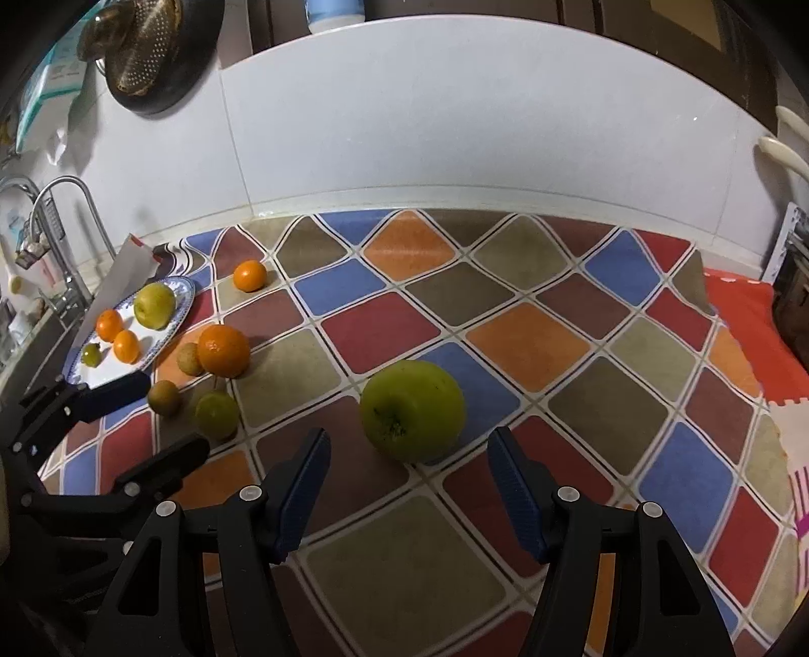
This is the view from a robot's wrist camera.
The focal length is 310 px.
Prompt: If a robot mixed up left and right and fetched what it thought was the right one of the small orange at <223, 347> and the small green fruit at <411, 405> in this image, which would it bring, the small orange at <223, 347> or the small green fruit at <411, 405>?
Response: the small orange

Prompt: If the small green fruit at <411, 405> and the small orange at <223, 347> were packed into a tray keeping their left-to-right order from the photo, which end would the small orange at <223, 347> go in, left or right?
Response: left

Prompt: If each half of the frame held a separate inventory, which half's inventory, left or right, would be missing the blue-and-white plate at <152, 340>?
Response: right

